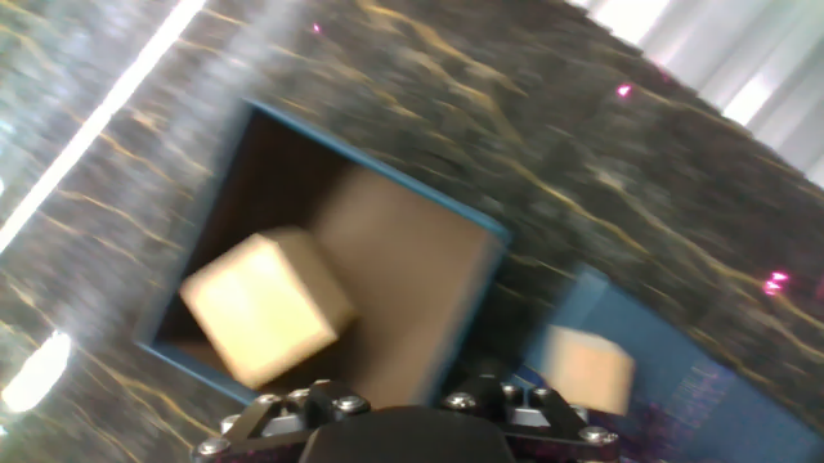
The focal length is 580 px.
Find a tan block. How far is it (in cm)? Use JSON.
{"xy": [264, 297], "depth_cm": 31.4}
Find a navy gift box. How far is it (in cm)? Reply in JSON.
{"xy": [287, 161], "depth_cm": 36.6}
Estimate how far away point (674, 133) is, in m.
0.349
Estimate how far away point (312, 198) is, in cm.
36.7
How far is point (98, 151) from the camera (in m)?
0.379
